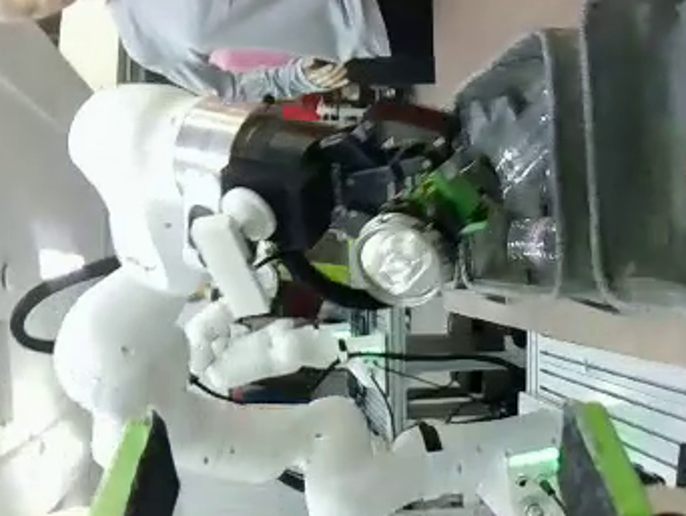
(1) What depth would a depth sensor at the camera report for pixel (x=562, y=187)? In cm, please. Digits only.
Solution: 52.9
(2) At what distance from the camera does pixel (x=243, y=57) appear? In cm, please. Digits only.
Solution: 146.6
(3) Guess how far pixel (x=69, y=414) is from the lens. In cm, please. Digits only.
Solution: 433.7
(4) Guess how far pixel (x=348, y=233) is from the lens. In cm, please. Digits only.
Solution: 48.8
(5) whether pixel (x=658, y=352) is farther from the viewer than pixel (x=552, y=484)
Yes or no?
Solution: No
